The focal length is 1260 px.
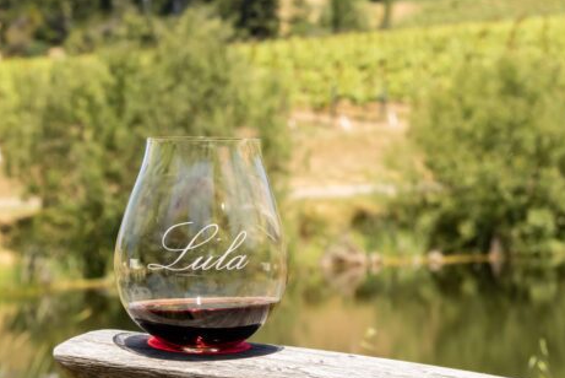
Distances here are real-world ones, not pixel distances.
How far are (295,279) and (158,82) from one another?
13.6 feet

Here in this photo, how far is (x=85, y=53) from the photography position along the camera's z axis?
88.0 ft

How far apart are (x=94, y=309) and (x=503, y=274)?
6255 mm

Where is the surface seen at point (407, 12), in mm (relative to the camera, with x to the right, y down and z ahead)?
(5607, -7886, 56344)

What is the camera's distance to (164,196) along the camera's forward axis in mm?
1657

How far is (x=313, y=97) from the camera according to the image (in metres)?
32.5

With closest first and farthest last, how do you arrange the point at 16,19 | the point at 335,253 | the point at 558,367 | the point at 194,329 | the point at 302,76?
the point at 194,329 → the point at 558,367 → the point at 335,253 → the point at 302,76 → the point at 16,19

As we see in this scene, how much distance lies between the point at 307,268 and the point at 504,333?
629cm

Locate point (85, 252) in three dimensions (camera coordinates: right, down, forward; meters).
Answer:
(-3.07, 0.99, 19.87)

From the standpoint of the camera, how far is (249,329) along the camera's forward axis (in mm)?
1666

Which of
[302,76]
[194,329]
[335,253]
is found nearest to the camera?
[194,329]

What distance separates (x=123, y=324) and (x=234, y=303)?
1247cm

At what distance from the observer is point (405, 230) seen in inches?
838

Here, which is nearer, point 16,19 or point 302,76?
point 302,76

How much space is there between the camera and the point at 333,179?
26.1 m

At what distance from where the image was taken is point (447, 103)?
22.2 meters

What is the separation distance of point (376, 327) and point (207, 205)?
12.2 m

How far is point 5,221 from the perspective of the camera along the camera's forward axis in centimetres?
2102

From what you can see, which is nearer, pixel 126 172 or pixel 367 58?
pixel 126 172

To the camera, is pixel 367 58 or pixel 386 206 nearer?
pixel 386 206

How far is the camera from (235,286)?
5.32 ft

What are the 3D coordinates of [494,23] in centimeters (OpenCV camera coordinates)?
(720, -560, 4251)

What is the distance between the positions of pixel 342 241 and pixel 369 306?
15.2 ft
